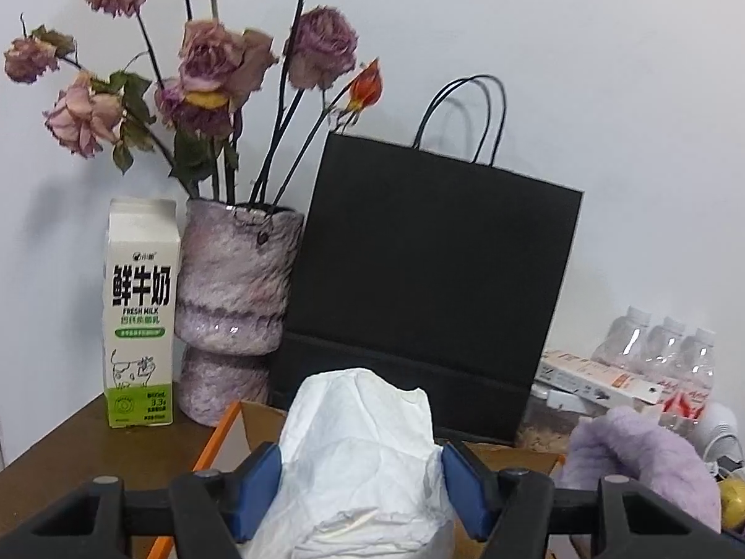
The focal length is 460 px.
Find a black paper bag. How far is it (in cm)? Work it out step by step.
Location: (428, 272)
Edge pixels: (295, 265), (548, 325)
Size in the image = √((548 - 295)² + (325 - 265)²) = 260 px
Real size ≈ 25.6 cm
Distance from the camera = focal length × real size / size in the image = 460 × 25.6 / 260 = 45.3 cm
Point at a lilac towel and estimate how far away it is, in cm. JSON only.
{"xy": [624, 443], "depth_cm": 17.2}
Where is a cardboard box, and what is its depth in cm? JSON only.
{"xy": [246, 426], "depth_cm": 42.2}
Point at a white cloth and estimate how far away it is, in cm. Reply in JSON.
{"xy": [359, 507], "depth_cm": 12.3}
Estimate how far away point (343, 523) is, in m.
0.121
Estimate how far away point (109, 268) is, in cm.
38.8
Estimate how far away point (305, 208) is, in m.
0.538
